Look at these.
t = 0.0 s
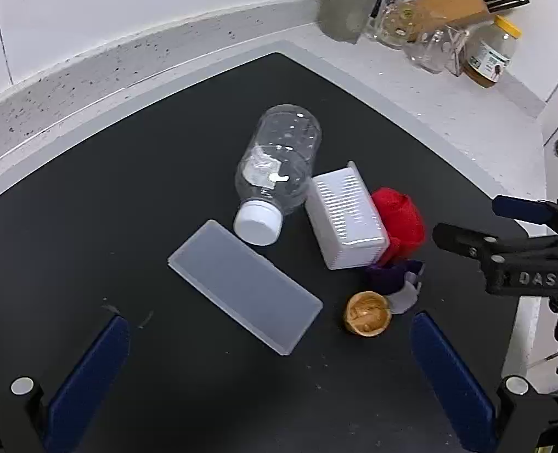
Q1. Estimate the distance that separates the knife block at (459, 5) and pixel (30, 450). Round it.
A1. Somewhere around 31 in.

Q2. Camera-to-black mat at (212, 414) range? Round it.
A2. It's about 7 in away.

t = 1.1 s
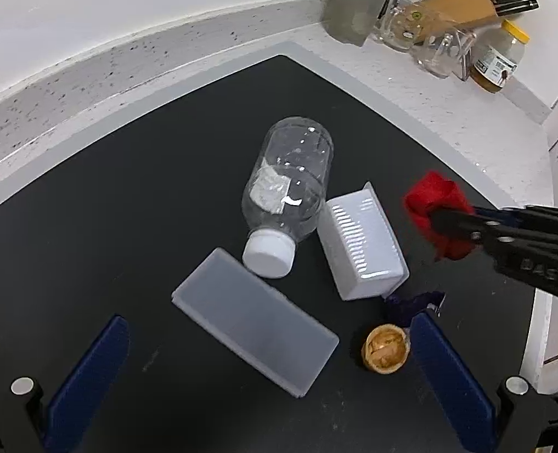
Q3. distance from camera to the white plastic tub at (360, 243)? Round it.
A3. 9 in from the camera.

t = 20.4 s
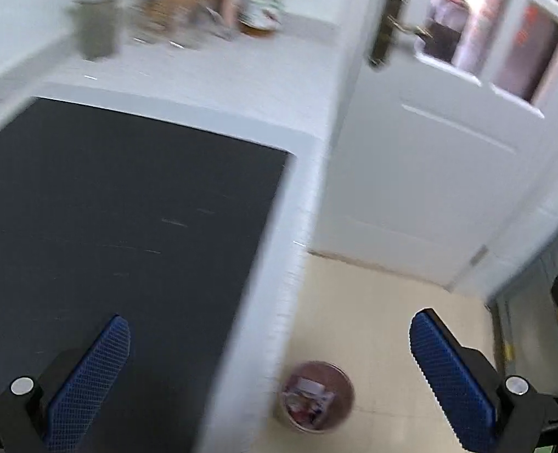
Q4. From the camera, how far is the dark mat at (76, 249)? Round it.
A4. About 11 in from the camera.

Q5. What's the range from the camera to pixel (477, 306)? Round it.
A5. Looks like 53 in.

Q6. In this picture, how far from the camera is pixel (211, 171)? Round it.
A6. Its depth is about 15 in.

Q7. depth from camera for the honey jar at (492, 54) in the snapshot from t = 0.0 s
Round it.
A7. Close to 22 in.

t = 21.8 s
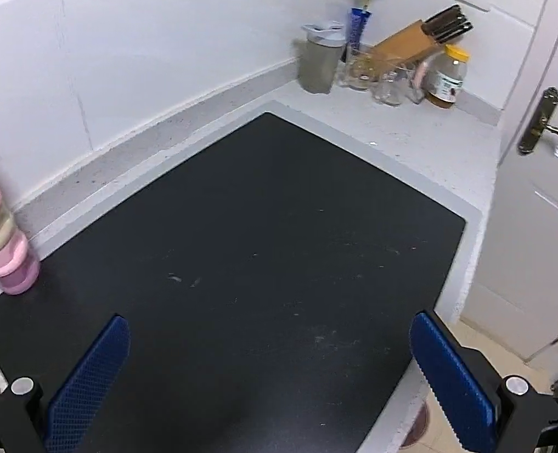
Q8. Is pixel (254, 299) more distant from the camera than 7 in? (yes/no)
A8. yes

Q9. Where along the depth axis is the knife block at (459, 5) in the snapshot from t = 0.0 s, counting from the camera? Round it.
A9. Around 20 in.

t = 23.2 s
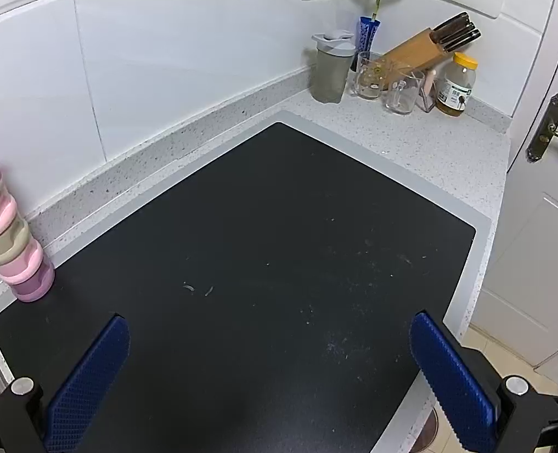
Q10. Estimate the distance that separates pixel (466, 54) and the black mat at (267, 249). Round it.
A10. Just about 32 in.

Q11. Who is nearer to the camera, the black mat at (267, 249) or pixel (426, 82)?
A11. the black mat at (267, 249)

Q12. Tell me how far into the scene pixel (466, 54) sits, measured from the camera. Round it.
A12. 30 in, roughly.

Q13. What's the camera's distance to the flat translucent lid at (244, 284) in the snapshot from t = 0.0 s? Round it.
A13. I'd say 9 in.

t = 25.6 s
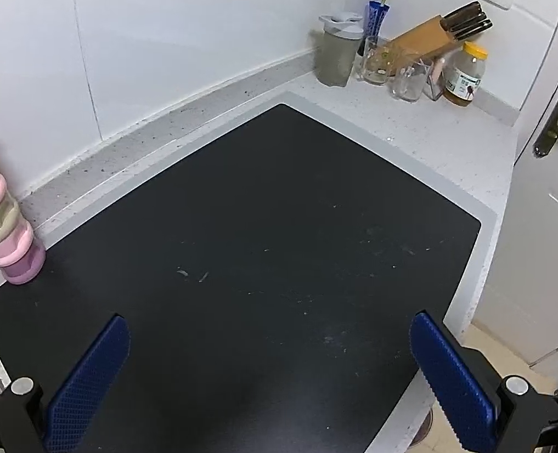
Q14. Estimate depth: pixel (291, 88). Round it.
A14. It's about 27 in away.

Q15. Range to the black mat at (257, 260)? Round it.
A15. Approximately 16 in.

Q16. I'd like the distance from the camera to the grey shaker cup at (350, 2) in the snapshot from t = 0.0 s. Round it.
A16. Around 19 in.

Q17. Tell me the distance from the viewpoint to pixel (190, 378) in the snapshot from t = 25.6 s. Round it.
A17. Around 12 in.

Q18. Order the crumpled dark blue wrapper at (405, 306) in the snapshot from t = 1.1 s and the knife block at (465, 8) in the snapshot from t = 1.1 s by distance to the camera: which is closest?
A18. The closer one is the crumpled dark blue wrapper.

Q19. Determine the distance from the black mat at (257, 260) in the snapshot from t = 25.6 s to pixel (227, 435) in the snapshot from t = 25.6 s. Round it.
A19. It comes to 8 in.

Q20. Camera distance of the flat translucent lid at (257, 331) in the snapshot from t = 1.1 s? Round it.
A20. Close to 8 in.

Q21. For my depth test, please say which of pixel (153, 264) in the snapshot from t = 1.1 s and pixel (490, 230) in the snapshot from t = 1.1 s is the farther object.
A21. Pixel (153, 264) in the snapshot from t = 1.1 s.

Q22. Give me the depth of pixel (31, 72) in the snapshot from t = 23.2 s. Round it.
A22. Around 11 in.

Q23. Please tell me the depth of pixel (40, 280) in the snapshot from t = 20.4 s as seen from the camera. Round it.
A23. Estimated at 10 in.

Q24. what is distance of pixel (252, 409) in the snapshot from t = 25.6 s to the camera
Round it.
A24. About 12 in.

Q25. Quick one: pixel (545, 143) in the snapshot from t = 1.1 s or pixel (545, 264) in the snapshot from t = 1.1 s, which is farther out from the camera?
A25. The more distant is pixel (545, 143) in the snapshot from t = 1.1 s.

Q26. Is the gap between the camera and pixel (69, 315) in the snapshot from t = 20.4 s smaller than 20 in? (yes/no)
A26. yes

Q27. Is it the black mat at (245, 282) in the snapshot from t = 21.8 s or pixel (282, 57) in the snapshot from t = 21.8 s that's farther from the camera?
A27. Pixel (282, 57) in the snapshot from t = 21.8 s, by depth.

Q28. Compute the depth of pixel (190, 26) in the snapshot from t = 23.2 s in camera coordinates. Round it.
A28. Approximately 17 in.

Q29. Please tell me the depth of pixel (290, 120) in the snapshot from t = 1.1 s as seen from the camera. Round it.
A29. It's about 10 in away.

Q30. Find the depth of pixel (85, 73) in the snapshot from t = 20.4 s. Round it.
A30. I'd say 19 in.

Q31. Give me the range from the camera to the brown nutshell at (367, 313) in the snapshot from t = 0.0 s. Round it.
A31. It's 9 in away.

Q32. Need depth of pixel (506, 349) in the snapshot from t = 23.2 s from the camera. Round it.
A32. Pixel (506, 349) in the snapshot from t = 23.2 s sits about 48 in away.

